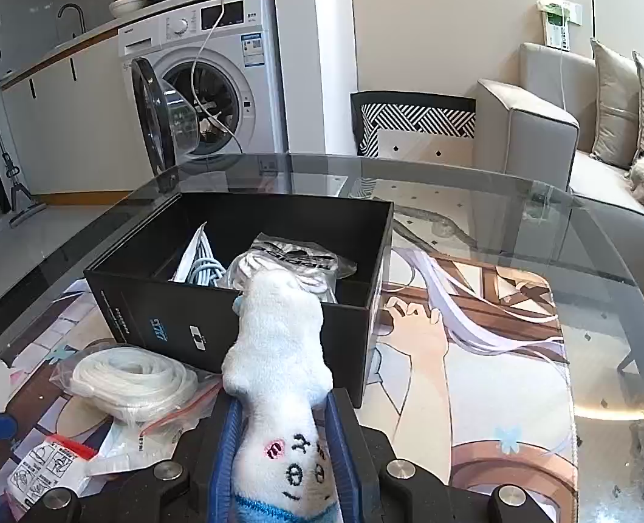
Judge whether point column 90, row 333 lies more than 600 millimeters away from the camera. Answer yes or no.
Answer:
No
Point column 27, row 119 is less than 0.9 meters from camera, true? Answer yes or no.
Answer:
No
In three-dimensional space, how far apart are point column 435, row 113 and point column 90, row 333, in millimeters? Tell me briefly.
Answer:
The 3D distance between point column 435, row 113 and point column 90, row 333 comes to 1557 millimeters.
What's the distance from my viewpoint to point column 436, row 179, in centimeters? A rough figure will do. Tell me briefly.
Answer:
The depth of point column 436, row 179 is 55 centimeters.
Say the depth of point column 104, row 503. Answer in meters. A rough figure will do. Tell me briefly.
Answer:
The z-distance from the camera to point column 104, row 503 is 0.06 meters.
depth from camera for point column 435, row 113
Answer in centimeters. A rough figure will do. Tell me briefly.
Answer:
The camera sees point column 435, row 113 at a depth of 147 centimeters.
